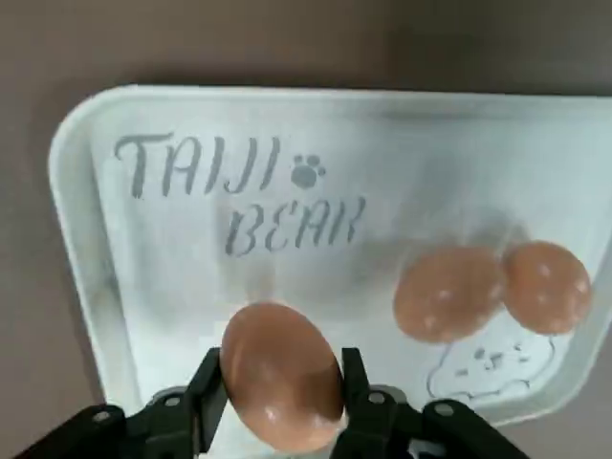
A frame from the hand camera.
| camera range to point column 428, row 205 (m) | 0.19 |
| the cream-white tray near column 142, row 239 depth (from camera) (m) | 0.16 |
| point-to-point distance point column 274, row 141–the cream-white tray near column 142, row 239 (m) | 0.07 |
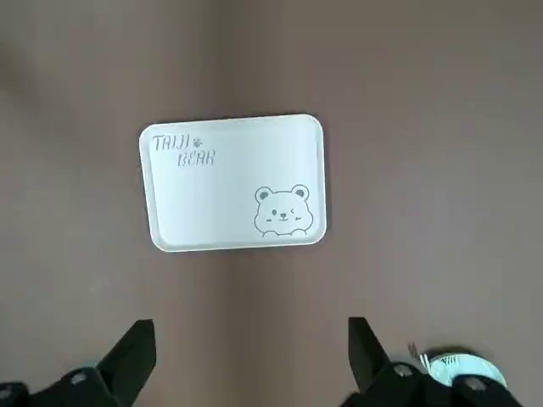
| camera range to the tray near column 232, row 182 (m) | 0.56 |
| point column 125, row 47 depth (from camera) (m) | 0.53 |
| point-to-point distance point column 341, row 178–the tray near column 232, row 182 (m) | 0.19 |
